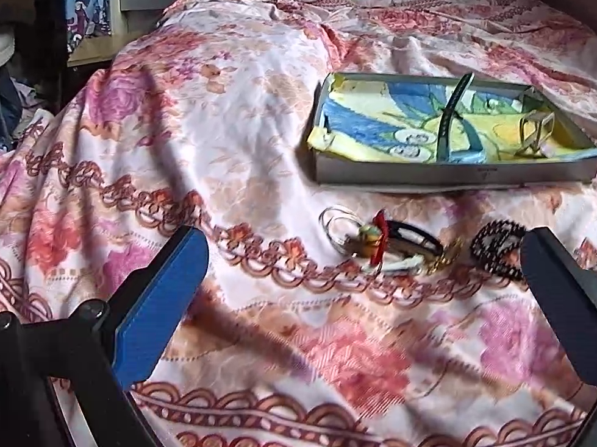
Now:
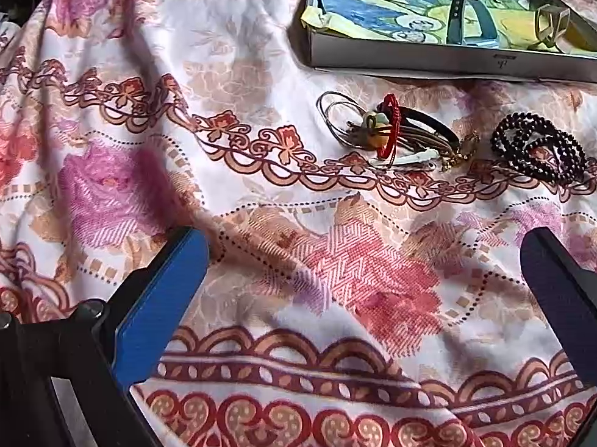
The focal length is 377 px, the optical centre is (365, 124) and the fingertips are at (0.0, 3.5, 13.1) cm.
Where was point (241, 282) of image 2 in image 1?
[251, 360]
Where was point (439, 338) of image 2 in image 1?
[403, 408]
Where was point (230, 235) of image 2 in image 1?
[244, 326]
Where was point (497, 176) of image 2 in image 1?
[472, 278]
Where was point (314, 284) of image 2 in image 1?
[306, 364]
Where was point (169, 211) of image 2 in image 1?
[196, 304]
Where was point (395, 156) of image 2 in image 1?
[384, 264]
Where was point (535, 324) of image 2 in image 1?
[485, 400]
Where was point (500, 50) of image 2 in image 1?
[483, 164]
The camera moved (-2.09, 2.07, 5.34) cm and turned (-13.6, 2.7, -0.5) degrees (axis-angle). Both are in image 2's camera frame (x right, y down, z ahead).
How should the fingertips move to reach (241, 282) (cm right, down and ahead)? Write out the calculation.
Same point in image 1: (251, 360)
Lens distortion: too large to triangulate
Depth by eye: about 14.7 cm
Right of the camera: about -5.4 cm
Down from the camera: about 6.9 cm
From the fingertips = (right, down, depth) - fingertips = (-5.4, 6.9, 14.7) - (0.0, 3.5, 13.1) = (-5.4, 3.4, 1.6) cm
Between the fingers? no
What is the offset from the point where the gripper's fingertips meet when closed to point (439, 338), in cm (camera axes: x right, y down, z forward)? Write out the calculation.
Same point in image 1: (403, 408)
Lens distortion: noticeable, but triangulation still works here
Without the rotation = (403, 408) rotated by (13.6, -2.7, 0.5) degrees = (380, 287)
Parallax in x = 380 - 439 = -59 px
Pixels from centre = 380 - 365 = 15 px
Depth = (focal length * move right - pixels from centre * move ahead) / parallax = (377 * (-2.09) - 15 * 5.34) / (-59) = (-787.93 - 80.1) / (-59) = -868.03 / (-59) = 14.7 cm
Right of the camera: about 3.4 cm
Down from the camera: about 9.7 cm
From the fingertips = (right, down, depth) - fingertips = (3.4, 9.7, 14.7) - (0.0, 3.5, 13.1) = (3.4, 6.2, 1.6) cm
Between the fingers? no
